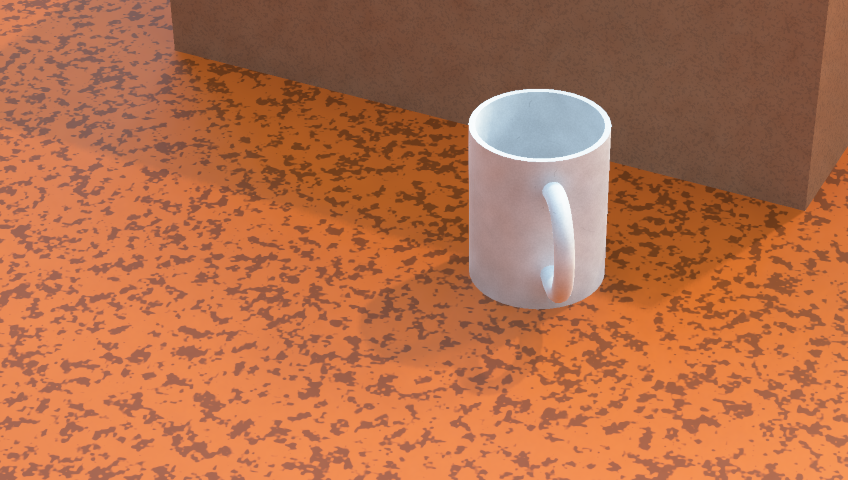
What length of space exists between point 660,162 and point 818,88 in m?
0.107

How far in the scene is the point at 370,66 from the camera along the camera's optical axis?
114.3 centimetres

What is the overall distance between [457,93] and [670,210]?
0.147 metres

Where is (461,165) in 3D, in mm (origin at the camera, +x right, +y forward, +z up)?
(21, 1096, 41)

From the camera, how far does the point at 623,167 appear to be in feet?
3.582

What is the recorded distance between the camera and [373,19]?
112.5cm

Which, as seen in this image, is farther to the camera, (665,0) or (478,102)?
(478,102)

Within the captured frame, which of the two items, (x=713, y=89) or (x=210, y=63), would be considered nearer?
(x=713, y=89)

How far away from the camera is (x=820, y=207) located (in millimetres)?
1056

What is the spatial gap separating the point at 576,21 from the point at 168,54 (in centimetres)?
27.8

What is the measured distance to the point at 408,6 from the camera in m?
1.108

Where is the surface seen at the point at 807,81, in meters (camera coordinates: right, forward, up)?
(0.196, 1.012, 0.081)

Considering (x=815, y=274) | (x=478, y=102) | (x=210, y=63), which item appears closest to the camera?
(x=815, y=274)

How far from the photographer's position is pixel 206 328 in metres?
0.974

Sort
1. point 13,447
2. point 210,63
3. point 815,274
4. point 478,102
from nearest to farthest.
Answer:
point 13,447 → point 815,274 → point 478,102 → point 210,63

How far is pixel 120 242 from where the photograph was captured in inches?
40.85

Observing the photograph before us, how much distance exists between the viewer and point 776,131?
103.6 centimetres

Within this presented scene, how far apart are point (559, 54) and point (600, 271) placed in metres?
0.143

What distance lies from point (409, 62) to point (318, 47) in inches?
2.37

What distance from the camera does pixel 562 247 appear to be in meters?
0.922

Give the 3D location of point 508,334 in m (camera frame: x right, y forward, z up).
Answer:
(0.041, 0.967, -0.046)

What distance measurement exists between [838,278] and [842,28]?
131 millimetres
